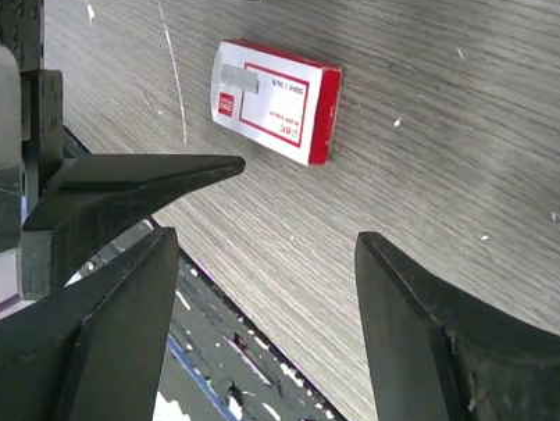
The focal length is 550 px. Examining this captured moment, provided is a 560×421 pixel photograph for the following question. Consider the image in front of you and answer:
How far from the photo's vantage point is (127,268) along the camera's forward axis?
11.0 centimetres

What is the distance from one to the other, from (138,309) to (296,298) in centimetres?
14.9

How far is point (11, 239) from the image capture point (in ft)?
0.35

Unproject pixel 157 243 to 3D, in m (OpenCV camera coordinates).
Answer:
(-0.029, 0.008, 0.130)

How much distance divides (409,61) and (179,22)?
0.15 m

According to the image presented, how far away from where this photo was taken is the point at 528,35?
15.4cm

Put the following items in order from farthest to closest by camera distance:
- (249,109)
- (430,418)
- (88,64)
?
(88,64)
(249,109)
(430,418)

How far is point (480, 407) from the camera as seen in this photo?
2.50 inches

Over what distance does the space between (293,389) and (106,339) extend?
0.19m

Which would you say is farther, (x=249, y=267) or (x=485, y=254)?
(x=249, y=267)

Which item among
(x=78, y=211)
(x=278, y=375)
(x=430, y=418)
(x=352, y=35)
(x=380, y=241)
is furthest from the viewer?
(x=278, y=375)

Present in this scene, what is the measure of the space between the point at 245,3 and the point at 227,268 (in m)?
0.14

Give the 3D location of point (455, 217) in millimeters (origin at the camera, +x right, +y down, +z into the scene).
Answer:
(58, 2, 183)

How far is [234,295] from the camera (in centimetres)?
29.0

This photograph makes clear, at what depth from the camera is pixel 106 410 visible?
3.50 inches

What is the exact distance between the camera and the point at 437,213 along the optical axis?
0.19 meters

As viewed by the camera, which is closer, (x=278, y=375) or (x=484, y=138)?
(x=484, y=138)

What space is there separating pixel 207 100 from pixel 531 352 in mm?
236

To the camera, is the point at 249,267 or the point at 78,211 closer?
the point at 78,211

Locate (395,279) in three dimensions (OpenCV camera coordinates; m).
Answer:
(0.022, 0.013, 0.105)

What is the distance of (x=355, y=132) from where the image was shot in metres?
0.21

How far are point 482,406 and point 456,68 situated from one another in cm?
13.3

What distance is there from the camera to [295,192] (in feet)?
0.79
